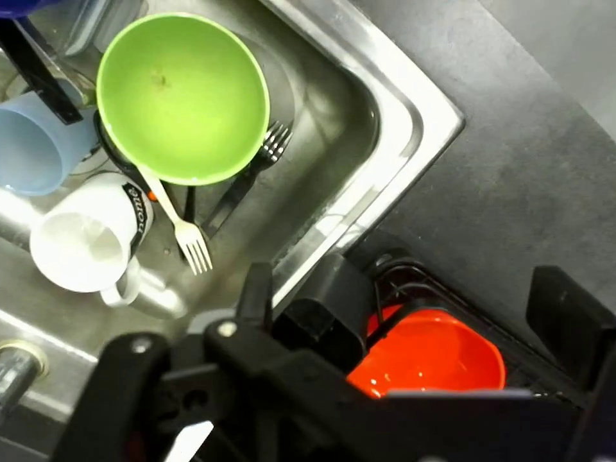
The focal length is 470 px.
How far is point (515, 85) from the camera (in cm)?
35.7
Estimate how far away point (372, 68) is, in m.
0.343
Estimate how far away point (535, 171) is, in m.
0.390
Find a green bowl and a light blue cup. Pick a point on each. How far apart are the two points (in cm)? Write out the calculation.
Green bowl: pixel (182, 99), depth: about 44.5 cm
Light blue cup: pixel (25, 144), depth: about 45.1 cm
Difference in the image plane: about 15.7 cm
Depth difference = 45.1 - 44.5 = 0.6 cm
Straight-line distance = sqrt(difference in the image plane^2 + depth difference^2) = sqrt(15.7^2 + 0.6^2) = 15.7 cm
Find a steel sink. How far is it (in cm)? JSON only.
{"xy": [427, 113], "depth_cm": 36.0}
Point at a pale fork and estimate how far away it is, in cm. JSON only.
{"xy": [187, 235], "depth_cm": 53.9}
